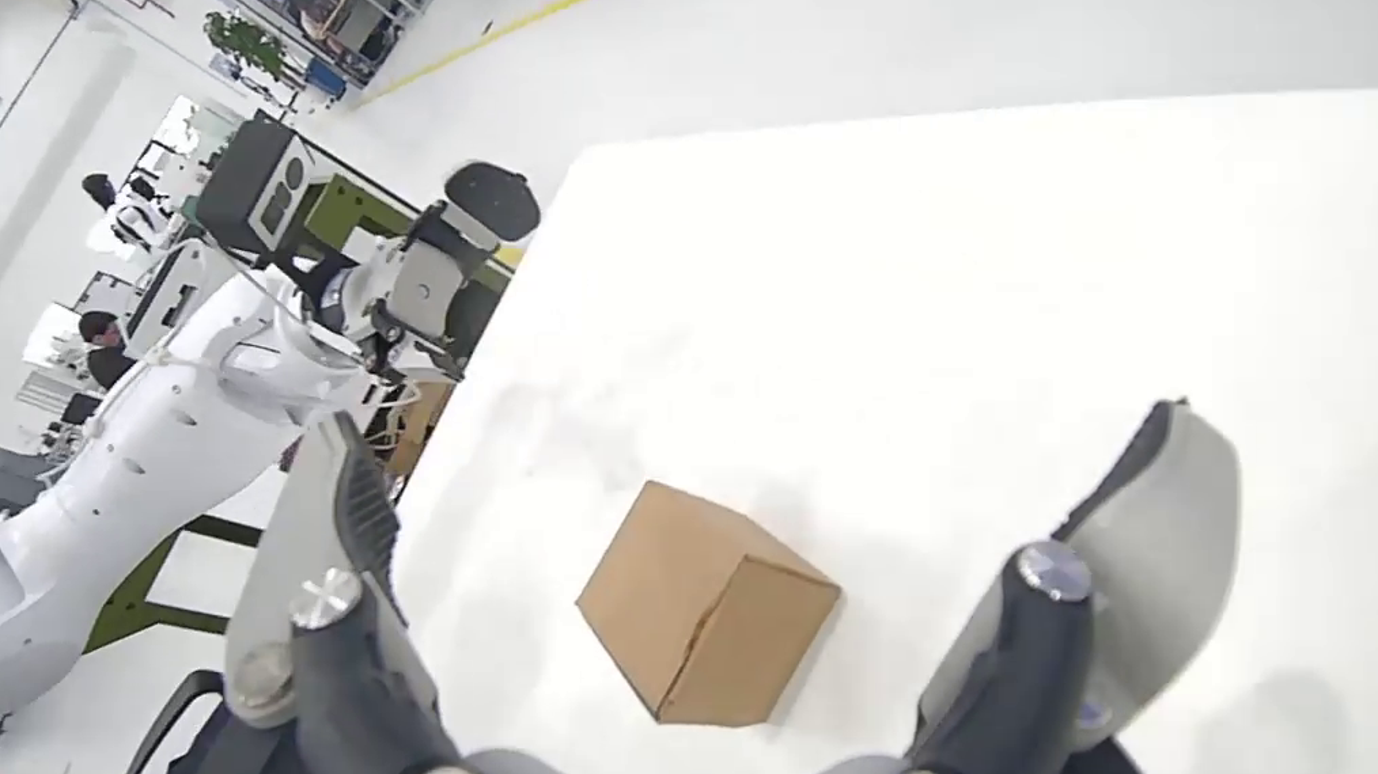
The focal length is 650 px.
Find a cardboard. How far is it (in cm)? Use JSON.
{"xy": [707, 611], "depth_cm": 28.4}
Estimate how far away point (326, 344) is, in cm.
42.1
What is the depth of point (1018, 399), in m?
0.31
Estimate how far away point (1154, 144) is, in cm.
31.5
